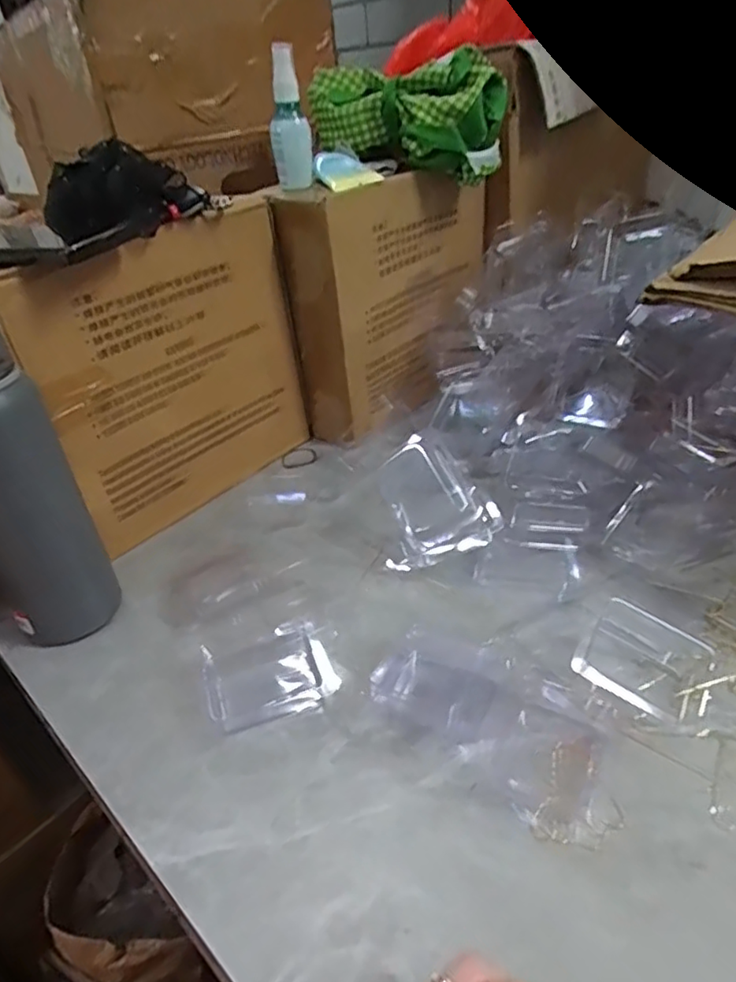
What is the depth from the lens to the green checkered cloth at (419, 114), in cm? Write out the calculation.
Opposite edges: (309, 111), (506, 111)
True span across the line of sight ≈ 21.1 cm
Span in the image = 506 − 309 = 197 px
Focal length ≈ 620 px
Depth = focal length × true span / span in the image = 620 × 21.1 / 197 = 66.4 cm
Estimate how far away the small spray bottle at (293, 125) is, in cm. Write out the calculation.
Opposite edges: (279, 41), (297, 191)
True span across the line of sight ≈ 14.5 cm
Span in the image = √((297 − 279)² + (191 − 41)²) = 151 px
Depth = focal length × true span / span in the image = 620 × 14.5 / 151 = 59.5 cm
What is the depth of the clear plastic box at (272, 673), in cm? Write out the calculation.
Opposite edges: (208, 708), (339, 675)
True span across the line of sight ≈ 9.9 cm
Span in the image = √((339 − 208)² + (708 − 675)²) = 135 px
Depth = focal length × true span / span in the image = 620 × 9.9 / 135 = 45.5 cm
